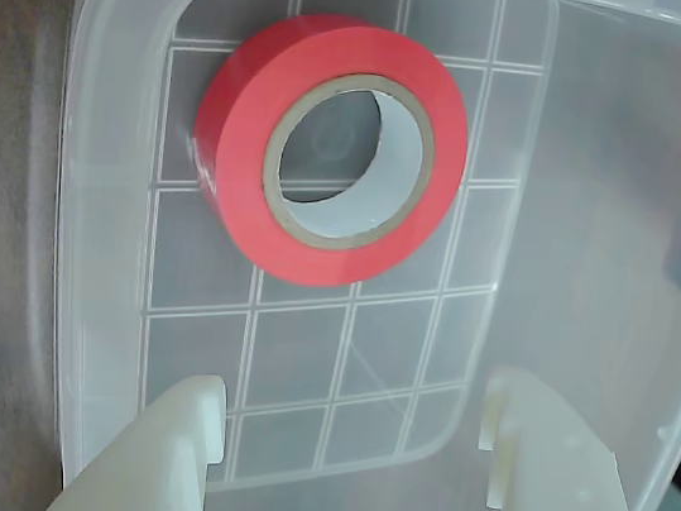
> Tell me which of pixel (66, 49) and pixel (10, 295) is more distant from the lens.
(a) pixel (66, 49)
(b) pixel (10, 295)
(b)
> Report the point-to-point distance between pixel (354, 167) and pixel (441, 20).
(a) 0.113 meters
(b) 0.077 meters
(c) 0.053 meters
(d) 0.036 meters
(c)
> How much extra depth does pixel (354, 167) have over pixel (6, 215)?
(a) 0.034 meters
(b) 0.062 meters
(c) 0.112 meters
(a)
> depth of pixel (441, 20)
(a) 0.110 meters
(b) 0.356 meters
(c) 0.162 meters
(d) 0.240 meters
(c)
